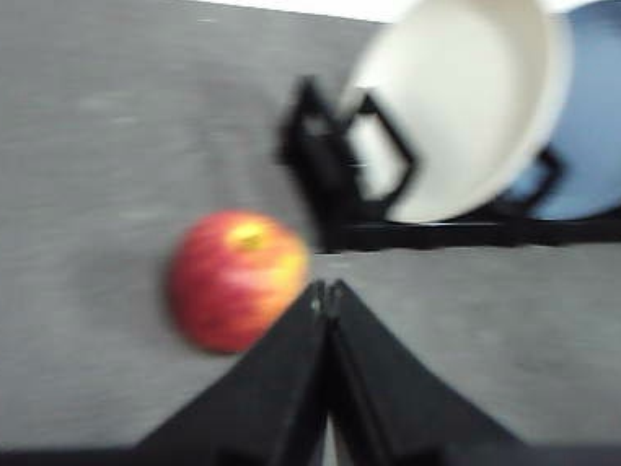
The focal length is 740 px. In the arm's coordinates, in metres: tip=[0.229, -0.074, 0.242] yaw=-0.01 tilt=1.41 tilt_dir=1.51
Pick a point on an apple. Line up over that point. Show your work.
Apple: at (235, 281)
Where the gripper would land: below the image
Error right in the image ≈ 0.001 m
Error up in the image ≈ 0.205 m
Image right, in the arm's axes = (cos(yaw), sin(yaw)) = (cos(-0.01), sin(-0.01)) = (1.000, -0.010)
Image up, in the arm's axes = (-sin(yaw), cos(yaw)) = (0.010, 1.000)
Move = error right · image right + error up · image up = 0.001 · (1.000, -0.010) + 0.205 · (0.010, 1.000) = (0.003, 0.205) m
Goal = tip + move = (0.229, -0.074) + (0.003, 0.205) = (0.232, 0.131) m
Length of the move = √(0.003² + 0.205²) = 0.205 m
Lined up to begin with (within 0.02 m)? 0.205 ≥ 0.02, so no
